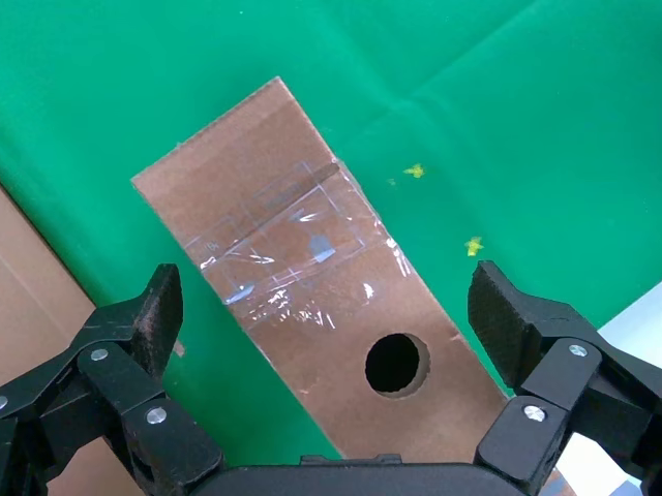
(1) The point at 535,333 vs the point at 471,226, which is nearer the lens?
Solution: the point at 535,333
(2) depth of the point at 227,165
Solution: approx. 5.0 in
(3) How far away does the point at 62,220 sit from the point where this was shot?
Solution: approx. 13.1 in
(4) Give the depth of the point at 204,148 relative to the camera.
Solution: approx. 4.9 in
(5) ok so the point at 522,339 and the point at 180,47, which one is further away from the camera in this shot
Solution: the point at 180,47
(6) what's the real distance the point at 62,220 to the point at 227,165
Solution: approx. 10.8 in
